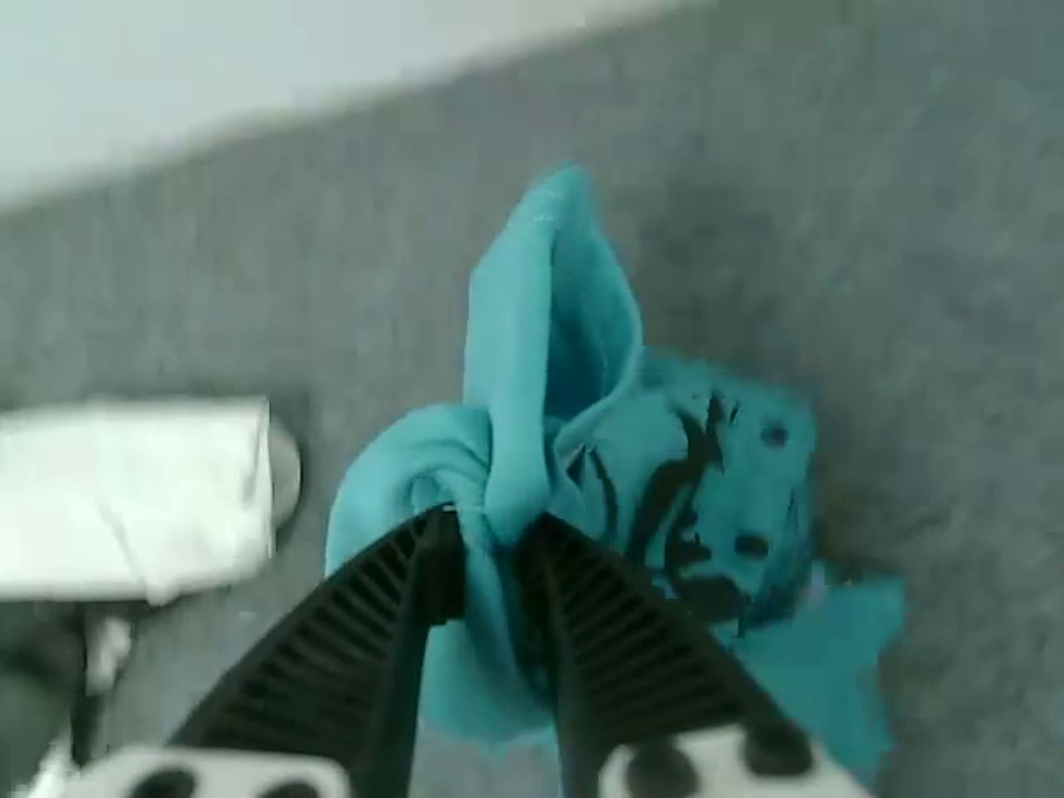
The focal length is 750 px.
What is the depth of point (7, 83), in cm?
34.6
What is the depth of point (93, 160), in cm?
40.1
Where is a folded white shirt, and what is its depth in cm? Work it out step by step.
Position in the image: (135, 501)
Endpoints: (147, 402), (151, 604)
Apparent span = sqrt((151 - 147)^2 + (604 - 402)^2) = 202 px
Actual span: about 8.4 cm
Depth = focal length * actual span / apparent span = 750 * 8.4 / 202 = 31.2 cm
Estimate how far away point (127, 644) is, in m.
0.328
